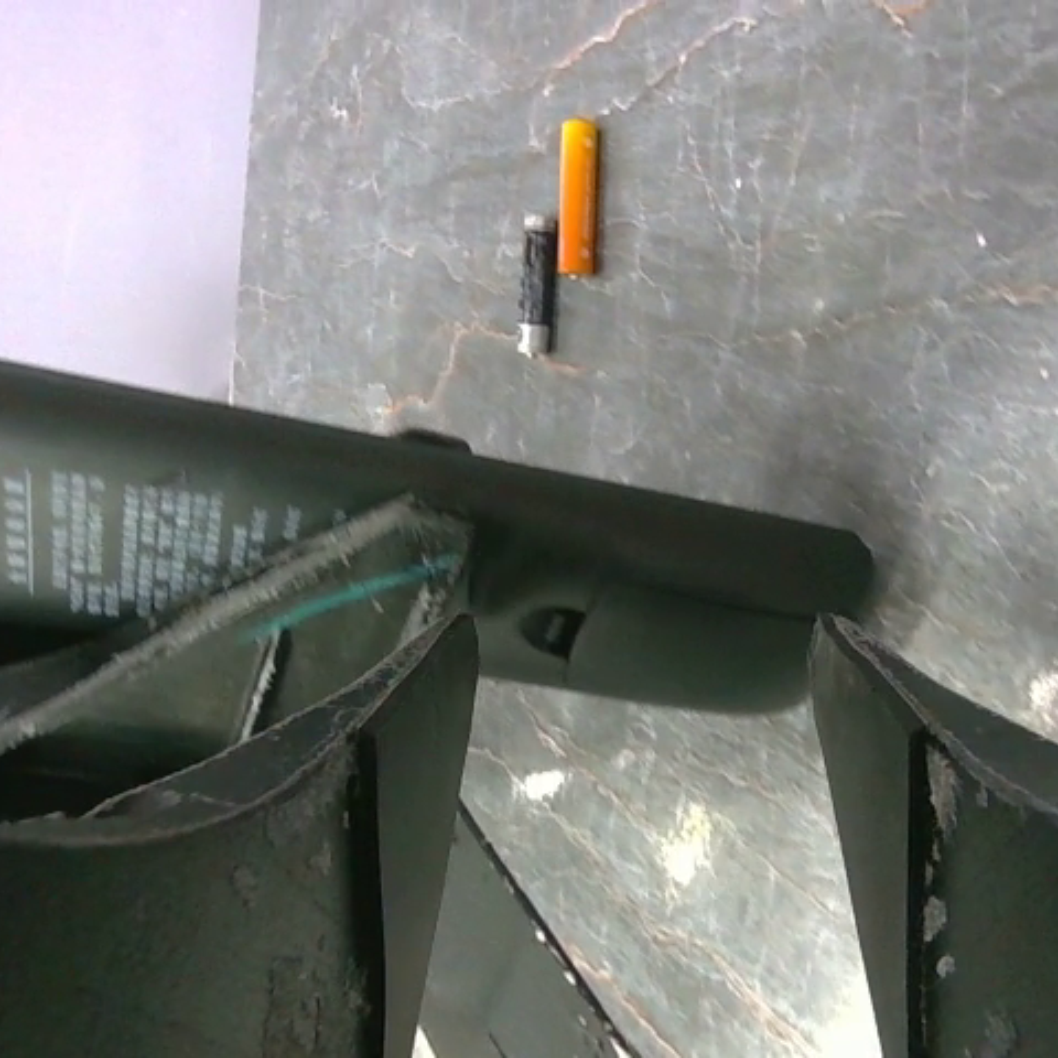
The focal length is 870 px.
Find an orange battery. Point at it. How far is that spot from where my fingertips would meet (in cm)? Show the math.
Where the fingertips would meet: pixel (639, 636), depth ≈ 14.9 cm
Orange battery: pixel (580, 133), depth ≈ 24.3 cm
Ahead = object depth - fingertip depth = 24.3 - 14.9 = 9.4 cm
Right of the fingertips ≈ -1.8 cm
Down from the fingertips ≈ -13.1 cm
Distance = sqrt(ahead^2 + right^2 + down^2) = sqrt(9.4^2 + (-1.8)^2 + (-13.1)^2) = 16.2 cm
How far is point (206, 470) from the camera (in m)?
0.14
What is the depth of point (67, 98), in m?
0.47
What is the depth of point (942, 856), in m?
0.09
